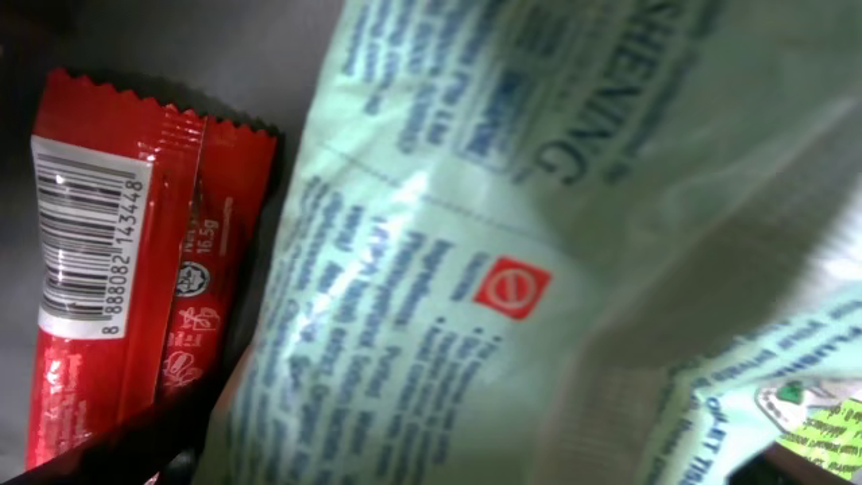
In the wrist camera view, aligning the jaws with the red packet near 115,142 takes a move of 5.2 cm to the left and 5.6 cm up.
In the wrist camera view, aligning the jaws with the green packet near 489,197 takes a move of 0.9 cm to the right and 5.2 cm up.
